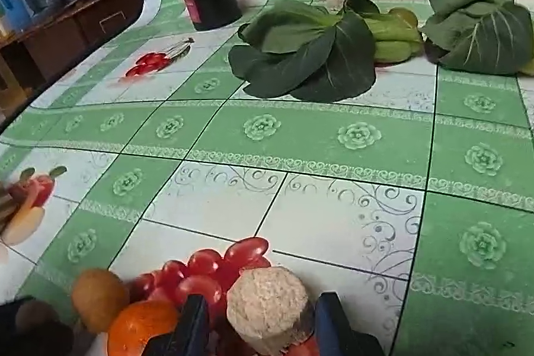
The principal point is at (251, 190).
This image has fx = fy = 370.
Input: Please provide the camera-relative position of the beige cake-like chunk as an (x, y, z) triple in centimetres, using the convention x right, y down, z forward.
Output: (0.5, 3.1, 11.4)
